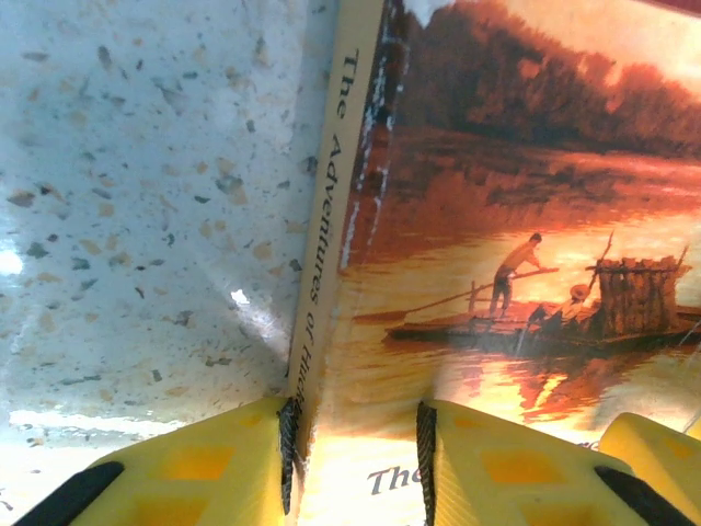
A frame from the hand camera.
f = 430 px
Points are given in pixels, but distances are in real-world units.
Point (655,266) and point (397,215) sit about 0.060 meters from each other.
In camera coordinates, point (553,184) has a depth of 0.069 meters.
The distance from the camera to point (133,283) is 0.073 meters.
